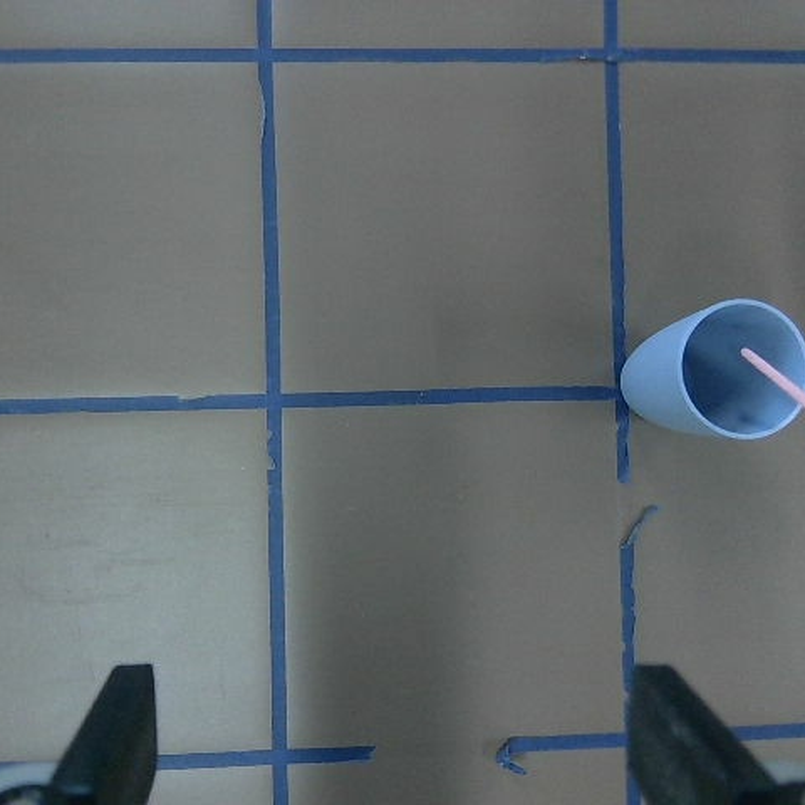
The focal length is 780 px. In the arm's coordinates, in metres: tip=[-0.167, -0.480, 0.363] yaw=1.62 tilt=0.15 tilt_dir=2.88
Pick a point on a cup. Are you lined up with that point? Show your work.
Cup: at (675, 389)
Where the gripper would land: (320, 511)
Offset right in the picture ~ 0.197 m
Offset up in the picture ~ 0.075 m
Picture right, in the arm's axes = (cos(yaw), sin(yaw)) = (cos(1.62), sin(1.62)) = (-0.049, 0.999)
Picture up, in the arm's axes = (-sin(yaw), cos(yaw)) = (-0.999, -0.049)
Move = offset right * picture right + offset up * picture up = 0.197 * (-0.049, 0.999) + 0.075 * (-0.999, -0.049) = (-0.085, 0.193) m
New position = tip + move = (-0.167, -0.480) + (-0.085, 0.193) = (-0.252, -0.287) m
Length of the move = sqrt((-0.085)**2 + 0.193**2) = 0.211 m
Lined up (within 0.02 m)? 0.211 >= 0.02, so no
